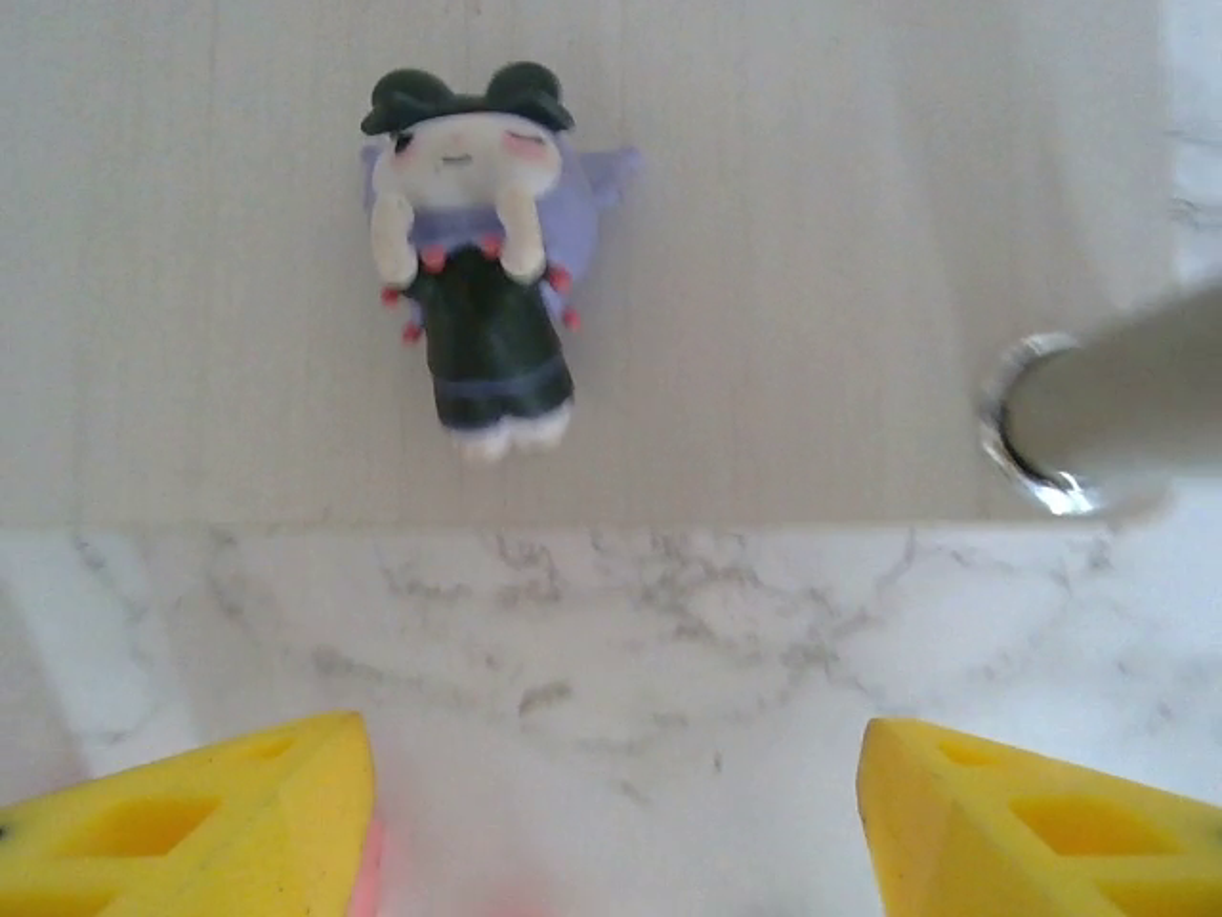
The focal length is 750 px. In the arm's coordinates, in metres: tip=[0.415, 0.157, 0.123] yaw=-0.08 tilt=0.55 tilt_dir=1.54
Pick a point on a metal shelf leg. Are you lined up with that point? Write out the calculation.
Metal shelf leg: at (1098, 392)
Spot straight below the gripper: (630, 648)
Error right in the picture ≈ 0.068 m
Error up in the picture ≈ 0.048 m
Picture right, in the arm's axes = (cos(yaw), sin(yaw)) = (cos(-0.08), sin(-0.08)) = (0.997, -0.080)
Picture up, in the arm's axes = (-sin(yaw), cos(yaw)) = (0.080, 0.997)
Move = error right × picture right + error up × picture up = 0.068 × (0.997, -0.080) + 0.048 × (0.080, 0.997) = (0.072, 0.042) m
Target = tip + move = (0.415, 0.157) + (0.072, 0.042) = (0.487, 0.199) m
Distance to move = √(0.072² + 0.042²) = 0.083 m
Lined up (within 0.02 m)? 0.083 ≥ 0.02, so no
